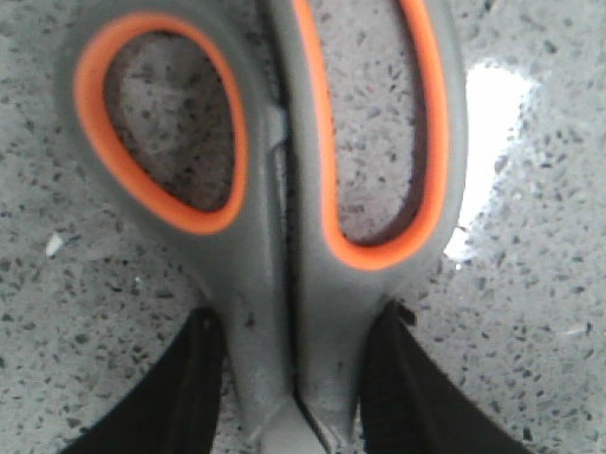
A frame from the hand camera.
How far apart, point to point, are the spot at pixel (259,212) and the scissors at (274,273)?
12 mm
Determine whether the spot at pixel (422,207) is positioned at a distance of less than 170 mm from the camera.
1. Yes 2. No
1
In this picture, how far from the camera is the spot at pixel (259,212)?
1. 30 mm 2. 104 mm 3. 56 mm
2
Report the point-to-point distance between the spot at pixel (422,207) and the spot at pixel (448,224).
6 mm
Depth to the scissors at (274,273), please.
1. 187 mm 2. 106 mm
2
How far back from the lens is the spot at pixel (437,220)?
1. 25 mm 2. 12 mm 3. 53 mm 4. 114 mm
4
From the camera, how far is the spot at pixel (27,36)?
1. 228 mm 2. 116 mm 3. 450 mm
2
